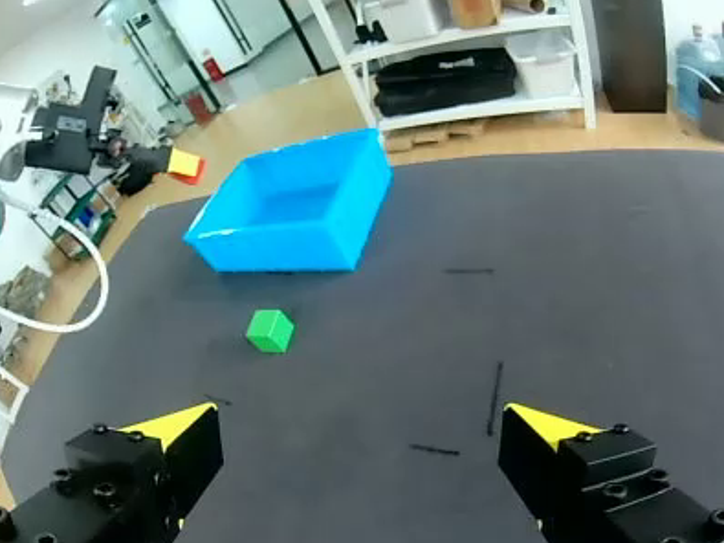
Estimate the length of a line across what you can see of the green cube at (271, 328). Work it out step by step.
Physical size ~ 4.3 cm
Edges: (264, 351), (278, 309)
Size in pixels = sqrt((278 - 264)**2 + (351 - 309)**2) = 44 px
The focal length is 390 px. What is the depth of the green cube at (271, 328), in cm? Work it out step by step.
Depth = focal length * physical size / size in pixels = 390 * 4.3 / 44 = 38.1 cm
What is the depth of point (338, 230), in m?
0.371
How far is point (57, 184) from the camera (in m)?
2.909
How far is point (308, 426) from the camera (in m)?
0.305
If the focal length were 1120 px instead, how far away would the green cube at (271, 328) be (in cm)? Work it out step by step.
Depth = focal length * physical size / size in pixels = 1120 * 4.3 / 44 = 109.5 cm
